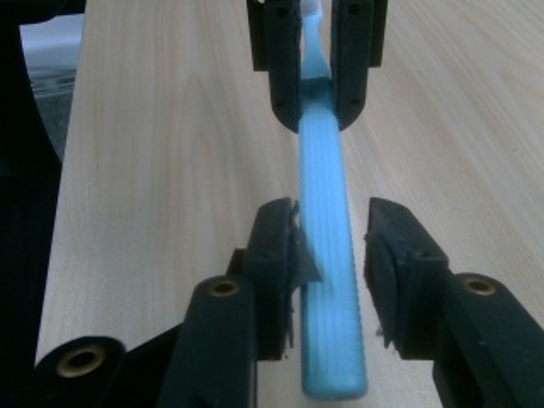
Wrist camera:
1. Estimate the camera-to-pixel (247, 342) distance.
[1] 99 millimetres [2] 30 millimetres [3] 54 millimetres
[3] 54 millimetres
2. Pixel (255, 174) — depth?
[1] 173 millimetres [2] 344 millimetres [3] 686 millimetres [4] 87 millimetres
[1] 173 millimetres
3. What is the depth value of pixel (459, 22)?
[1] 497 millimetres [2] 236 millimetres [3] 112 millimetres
[2] 236 millimetres
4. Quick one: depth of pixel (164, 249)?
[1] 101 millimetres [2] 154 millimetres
[2] 154 millimetres
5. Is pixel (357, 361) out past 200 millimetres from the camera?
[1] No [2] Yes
[1] No
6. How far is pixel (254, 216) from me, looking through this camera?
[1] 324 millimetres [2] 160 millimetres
[2] 160 millimetres
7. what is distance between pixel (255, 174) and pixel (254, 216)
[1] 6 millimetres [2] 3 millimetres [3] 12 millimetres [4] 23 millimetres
[4] 23 millimetres
